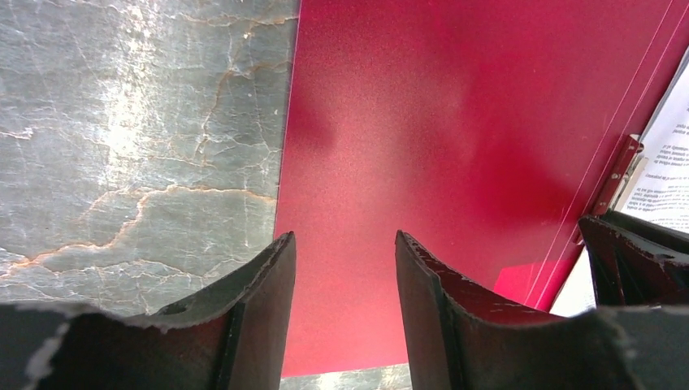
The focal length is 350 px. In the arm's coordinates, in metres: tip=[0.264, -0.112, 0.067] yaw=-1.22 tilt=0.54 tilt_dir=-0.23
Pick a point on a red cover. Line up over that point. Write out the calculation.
Red cover: pixel (467, 101)
Going straight down, the gripper lands at: (313, 186)
Error right in the picture ≈ 0.095 m
Error up in the picture ≈ 0.043 m
Picture right, in the arm's axes = (cos(yaw), sin(yaw)) = (cos(-1.22), sin(-1.22)) = (0.344, -0.939)
Picture up, in the arm's axes = (-sin(yaw), cos(yaw)) = (0.939, 0.344)
Move = error right · picture right + error up · picture up = 0.095 · (0.344, -0.939) + 0.043 · (0.939, 0.344) = (0.073, -0.074) m
New position = tip + move = (0.264, -0.112) + (0.073, -0.074) = (0.337, -0.186) m
Distance to move = √(0.073² + (-0.074)²) = 0.104 m
Lined up before moving (within 0.02 m)? 0.104 ≥ 0.02, so no
